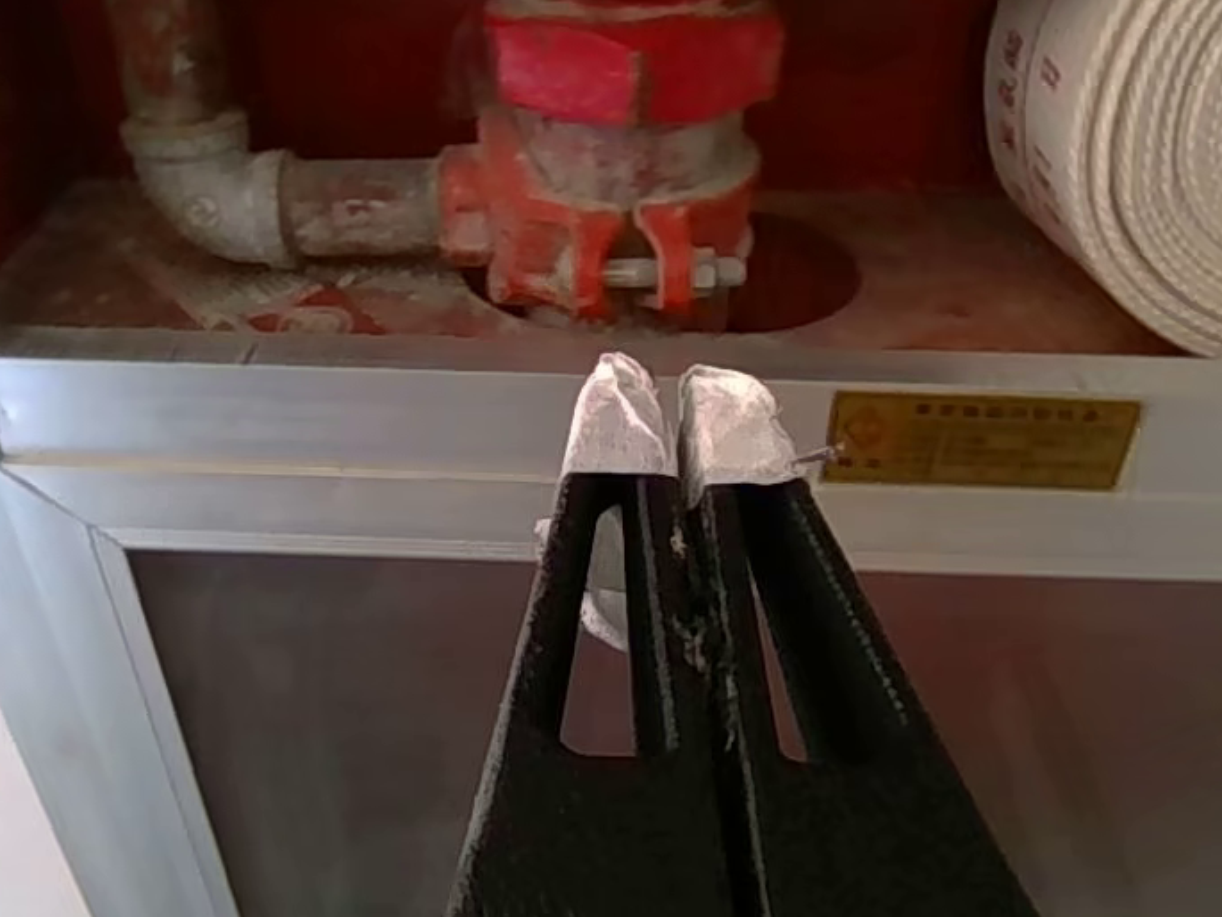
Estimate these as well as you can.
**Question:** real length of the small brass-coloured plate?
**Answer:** 0.092 meters.

